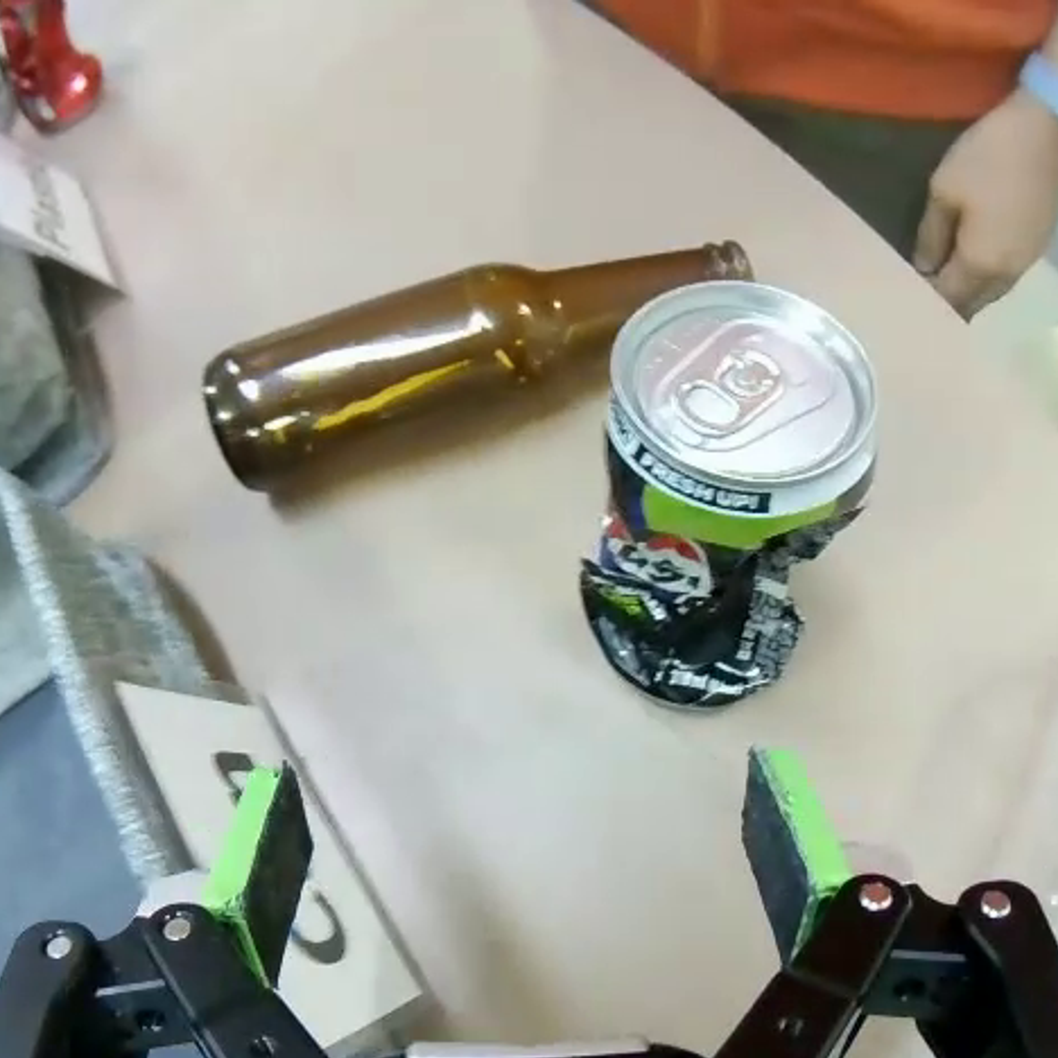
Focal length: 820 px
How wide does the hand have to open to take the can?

5.2 cm

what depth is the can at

15.3 cm

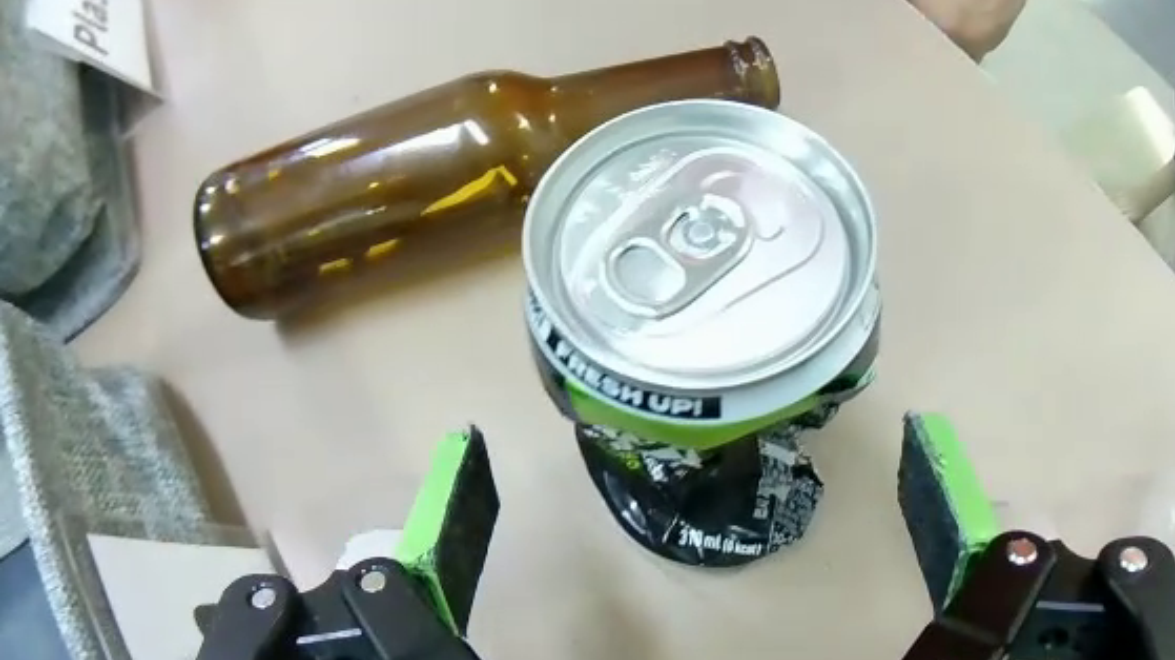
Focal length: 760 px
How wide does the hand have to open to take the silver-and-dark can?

5.2 cm

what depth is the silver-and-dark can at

11.4 cm

